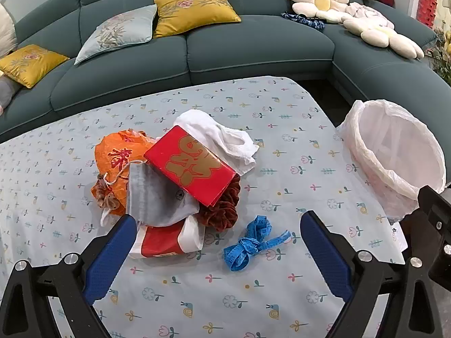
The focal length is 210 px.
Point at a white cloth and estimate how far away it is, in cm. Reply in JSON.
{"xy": [219, 137], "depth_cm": 29.5}
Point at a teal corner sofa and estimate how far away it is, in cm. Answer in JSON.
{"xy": [250, 48], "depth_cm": 79.2}
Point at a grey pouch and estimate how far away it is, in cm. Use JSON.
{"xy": [156, 196], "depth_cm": 23.1}
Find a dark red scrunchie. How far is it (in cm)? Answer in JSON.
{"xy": [221, 209], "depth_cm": 24.6}
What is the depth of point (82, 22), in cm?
99.7
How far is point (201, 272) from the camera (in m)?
0.223
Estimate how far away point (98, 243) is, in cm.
7.8
